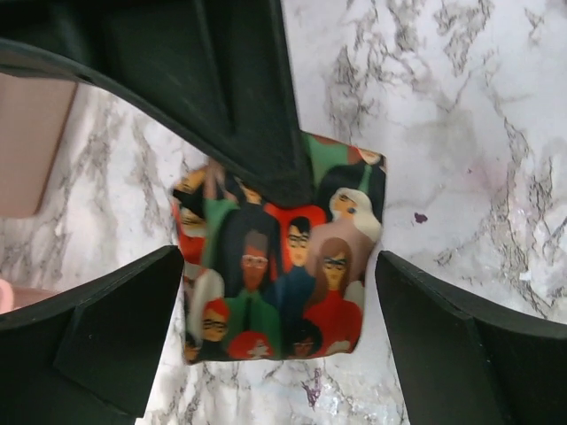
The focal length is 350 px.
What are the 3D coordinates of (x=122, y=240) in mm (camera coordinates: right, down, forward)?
(-157, 23, 332)

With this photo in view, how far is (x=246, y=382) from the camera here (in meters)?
0.265

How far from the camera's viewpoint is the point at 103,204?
13.79 inches

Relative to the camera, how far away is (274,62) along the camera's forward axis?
11.4 centimetres

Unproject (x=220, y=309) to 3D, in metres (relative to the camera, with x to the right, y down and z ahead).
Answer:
(-0.021, 0.030, 0.111)

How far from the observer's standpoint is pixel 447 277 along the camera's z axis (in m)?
0.242

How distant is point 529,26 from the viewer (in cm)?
26.8

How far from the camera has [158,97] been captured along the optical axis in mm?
113

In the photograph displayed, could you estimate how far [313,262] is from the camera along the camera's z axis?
112mm

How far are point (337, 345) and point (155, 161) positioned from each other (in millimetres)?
285

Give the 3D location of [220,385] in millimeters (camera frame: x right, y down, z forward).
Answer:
(-52, 133, 271)

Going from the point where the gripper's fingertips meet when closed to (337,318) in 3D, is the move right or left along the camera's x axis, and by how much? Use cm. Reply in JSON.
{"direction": "right", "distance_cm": 2.3}

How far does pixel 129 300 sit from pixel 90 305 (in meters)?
0.021

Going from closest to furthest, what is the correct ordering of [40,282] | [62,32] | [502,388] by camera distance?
[502,388], [62,32], [40,282]

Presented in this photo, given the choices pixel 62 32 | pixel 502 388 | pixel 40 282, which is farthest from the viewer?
pixel 40 282

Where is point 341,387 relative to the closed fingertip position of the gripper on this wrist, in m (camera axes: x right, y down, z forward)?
(0.046, 0.103, 0.096)

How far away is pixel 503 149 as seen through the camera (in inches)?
9.91

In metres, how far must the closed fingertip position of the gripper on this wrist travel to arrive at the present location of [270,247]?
0.036

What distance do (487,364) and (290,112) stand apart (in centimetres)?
9.1

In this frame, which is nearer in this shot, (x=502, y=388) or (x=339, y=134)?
(x=502, y=388)

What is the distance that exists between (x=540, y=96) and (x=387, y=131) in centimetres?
11.1

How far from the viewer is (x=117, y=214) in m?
0.341

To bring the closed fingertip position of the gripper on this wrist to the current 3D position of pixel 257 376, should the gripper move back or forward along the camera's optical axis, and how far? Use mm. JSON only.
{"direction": "forward", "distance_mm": 115}

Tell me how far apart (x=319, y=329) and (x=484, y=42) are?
281 mm

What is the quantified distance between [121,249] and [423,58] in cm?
32.0

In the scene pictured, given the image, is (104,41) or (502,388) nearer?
(502,388)

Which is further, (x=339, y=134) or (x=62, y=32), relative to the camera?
(x=339, y=134)
